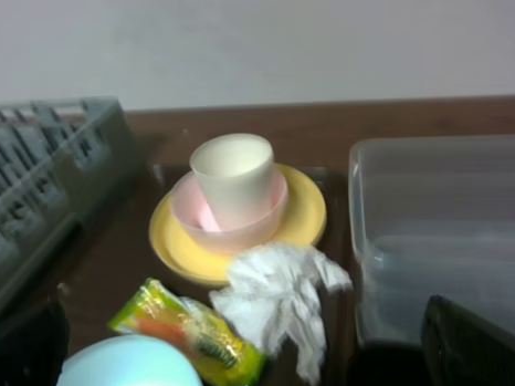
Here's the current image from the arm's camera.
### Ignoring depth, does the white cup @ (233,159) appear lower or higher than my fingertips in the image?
higher

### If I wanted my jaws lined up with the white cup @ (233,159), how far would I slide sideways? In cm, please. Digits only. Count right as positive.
-0.7

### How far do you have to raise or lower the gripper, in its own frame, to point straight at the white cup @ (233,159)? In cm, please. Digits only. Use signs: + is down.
4.3

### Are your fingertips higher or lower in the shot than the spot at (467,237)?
lower

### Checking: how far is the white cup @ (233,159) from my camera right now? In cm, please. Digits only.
35.8

